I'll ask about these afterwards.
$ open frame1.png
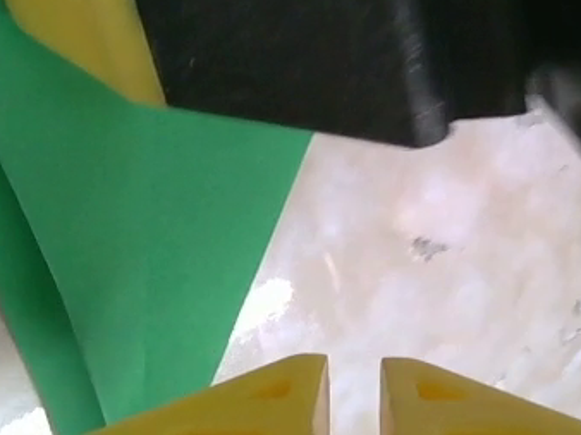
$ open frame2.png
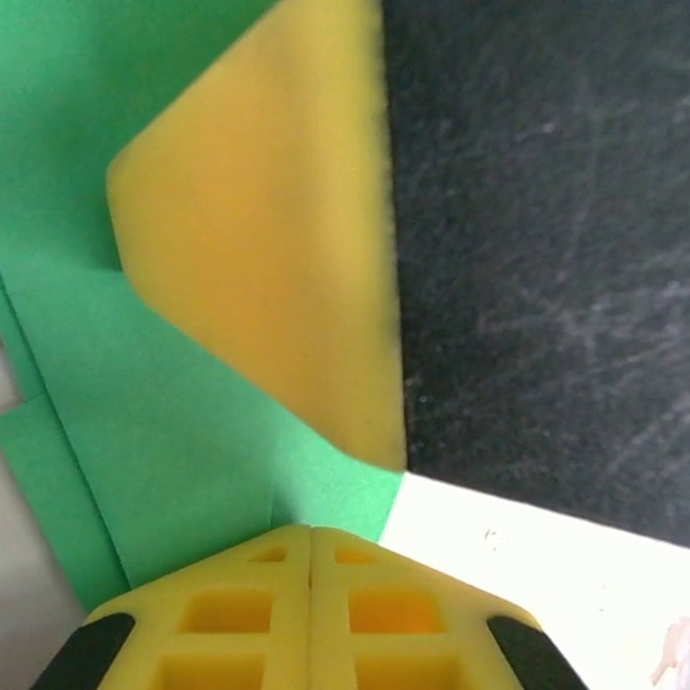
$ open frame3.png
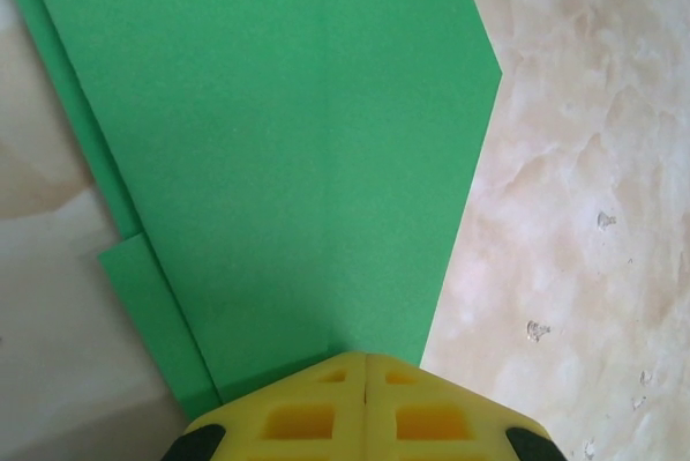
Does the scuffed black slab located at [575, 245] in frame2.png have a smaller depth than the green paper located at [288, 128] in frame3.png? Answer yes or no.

yes

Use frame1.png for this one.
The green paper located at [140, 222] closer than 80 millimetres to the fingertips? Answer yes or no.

yes

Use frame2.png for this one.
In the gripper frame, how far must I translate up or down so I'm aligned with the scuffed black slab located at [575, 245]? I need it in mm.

up 63 millimetres

